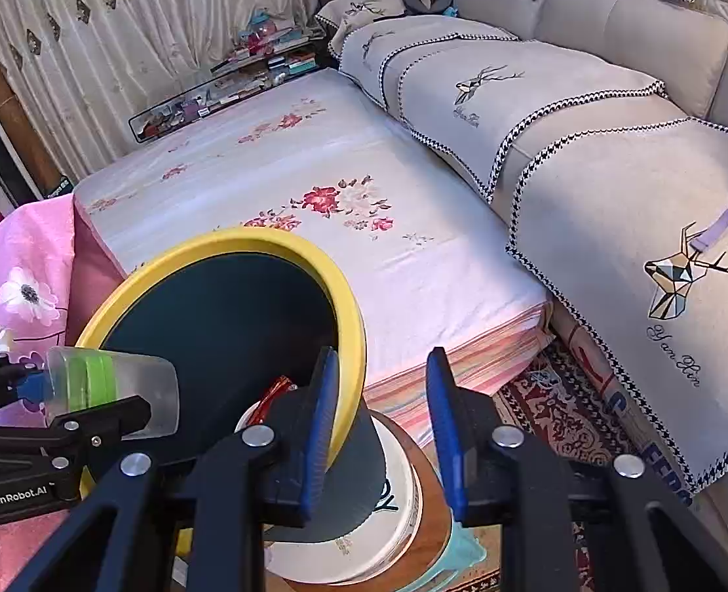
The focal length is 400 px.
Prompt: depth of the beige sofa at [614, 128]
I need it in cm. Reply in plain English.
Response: About 64.4 centimetres.

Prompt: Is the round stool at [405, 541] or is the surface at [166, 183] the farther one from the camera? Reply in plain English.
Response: The surface at [166, 183] sits farther back.

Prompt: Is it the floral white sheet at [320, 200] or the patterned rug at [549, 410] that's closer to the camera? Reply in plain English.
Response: The patterned rug sits closer.

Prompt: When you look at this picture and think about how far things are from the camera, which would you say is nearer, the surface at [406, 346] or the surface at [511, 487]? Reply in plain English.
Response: The surface at [511, 487] sits closer.

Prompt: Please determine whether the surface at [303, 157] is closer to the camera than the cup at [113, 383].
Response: No.

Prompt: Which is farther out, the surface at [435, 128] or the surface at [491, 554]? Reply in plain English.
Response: The surface at [435, 128] sits farther back.

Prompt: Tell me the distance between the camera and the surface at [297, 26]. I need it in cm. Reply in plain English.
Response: Close to 218.6 centimetres.

